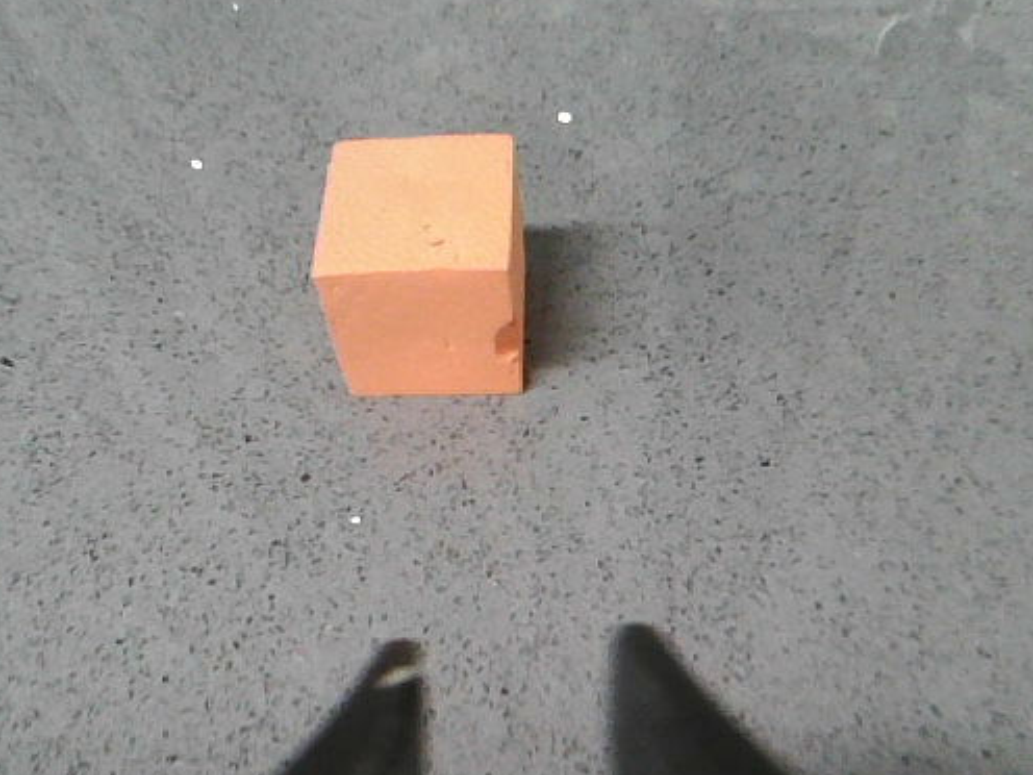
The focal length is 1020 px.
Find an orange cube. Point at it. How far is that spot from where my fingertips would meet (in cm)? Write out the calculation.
Where the fingertips would meet: at (538, 711), depth ≈ 11.7 cm
Orange cube: at (419, 244), depth ≈ 30.6 cm
Ahead = object depth - fingertip depth = 30.6 - 11.7 = 18.9 cm
Right of the fingertips ≈ -3.1 cm
Down from the fingertips ≈ -8.7 cm
Total distance = √(ahead² + right² + down²) = √(18.9² + (-3.1)² + (-8.7)²) = 21.0 cm
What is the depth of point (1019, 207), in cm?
37.9
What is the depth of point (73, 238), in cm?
40.6
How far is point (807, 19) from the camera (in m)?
0.450
